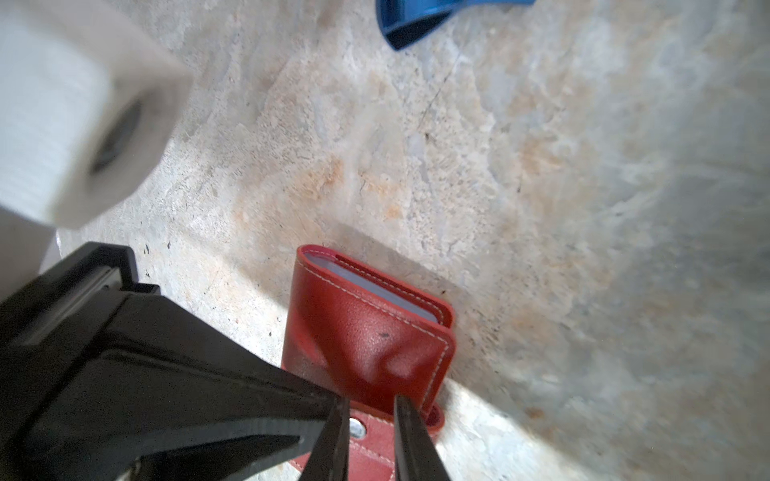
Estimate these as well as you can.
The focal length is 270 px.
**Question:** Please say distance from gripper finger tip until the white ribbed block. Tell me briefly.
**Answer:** 10.1 cm in a straight line.

